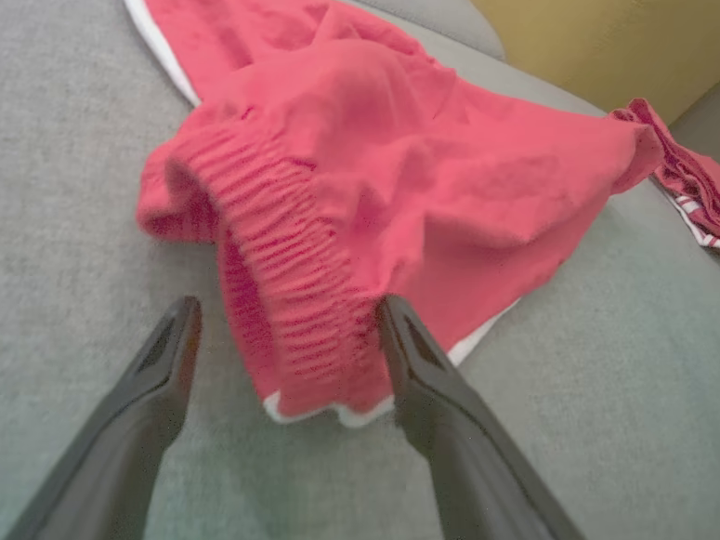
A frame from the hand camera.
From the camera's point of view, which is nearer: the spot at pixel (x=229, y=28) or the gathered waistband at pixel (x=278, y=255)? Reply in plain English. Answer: Out of the spot at pixel (x=229, y=28) and the gathered waistband at pixel (x=278, y=255), closest to the camera is the gathered waistband at pixel (x=278, y=255).
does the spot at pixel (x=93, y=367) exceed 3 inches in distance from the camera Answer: Yes
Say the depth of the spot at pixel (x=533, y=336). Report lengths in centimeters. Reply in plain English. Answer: Relative to the camera, the spot at pixel (x=533, y=336) sits at a depth of 20.7 centimeters.
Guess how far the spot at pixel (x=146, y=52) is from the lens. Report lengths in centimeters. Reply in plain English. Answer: Looking through the camera, the spot at pixel (x=146, y=52) is about 18.2 centimeters away.
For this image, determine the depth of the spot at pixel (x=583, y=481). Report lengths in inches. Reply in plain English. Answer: The camera sees the spot at pixel (x=583, y=481) at a depth of 7.2 inches.
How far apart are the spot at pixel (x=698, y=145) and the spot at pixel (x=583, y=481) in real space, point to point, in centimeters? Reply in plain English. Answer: The direct distance between the spot at pixel (x=698, y=145) and the spot at pixel (x=583, y=481) works out to 89.2 centimeters.
